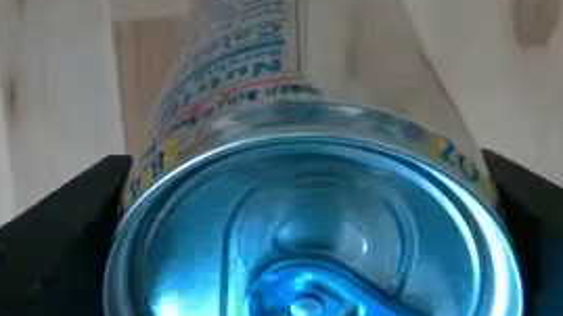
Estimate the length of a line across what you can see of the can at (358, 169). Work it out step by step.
Actual span ≈ 3.9 cm
Edges: (134, 169), (484, 169)
Apparent span = 484 - 134 = 350 px
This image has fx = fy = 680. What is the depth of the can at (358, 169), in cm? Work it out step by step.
Distance = focal length * actual span / apparent span = 680 * 3.9 / 350 = 7.6 cm
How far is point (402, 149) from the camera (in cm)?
7.1
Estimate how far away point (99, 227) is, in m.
0.081
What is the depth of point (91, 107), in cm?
24.8
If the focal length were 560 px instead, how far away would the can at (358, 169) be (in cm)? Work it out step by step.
Distance = focal length * actual span / apparent span = 560 * 3.9 / 350 = 6.2 cm
